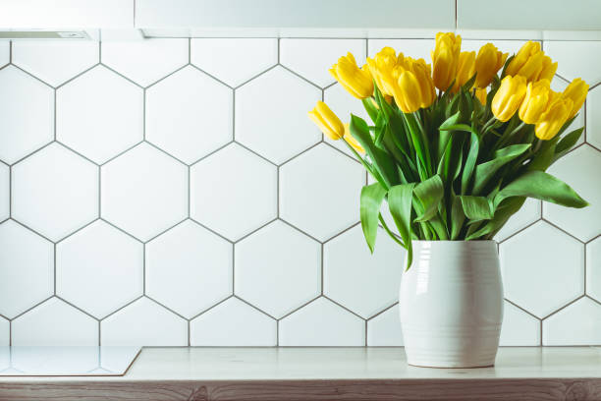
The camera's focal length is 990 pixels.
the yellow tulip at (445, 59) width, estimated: 0.1 feet.
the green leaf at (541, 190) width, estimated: 0.1 feet.
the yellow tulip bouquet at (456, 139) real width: 1.1 feet.
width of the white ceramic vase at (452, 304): 0.5 feet.
